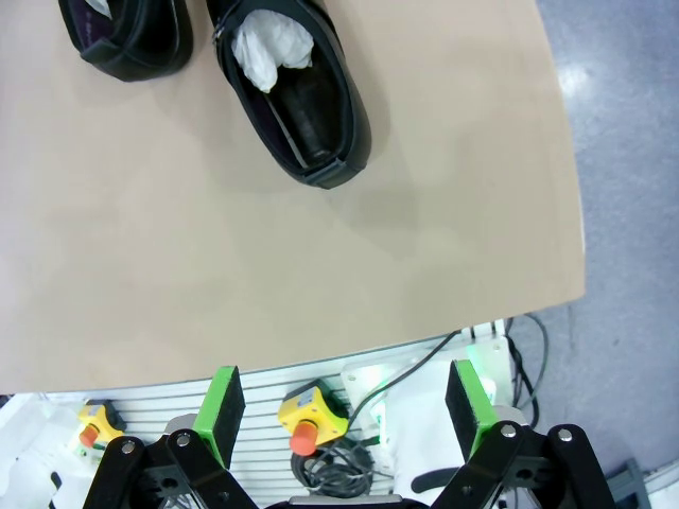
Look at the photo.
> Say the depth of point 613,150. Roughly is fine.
Approximately 101 cm.
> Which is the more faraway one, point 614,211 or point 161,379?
Probably point 614,211.
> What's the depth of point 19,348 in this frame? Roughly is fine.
Somewhere near 46 cm.
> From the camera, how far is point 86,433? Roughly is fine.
I'd estimate 61 cm.
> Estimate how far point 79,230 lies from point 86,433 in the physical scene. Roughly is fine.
Close to 50 cm.
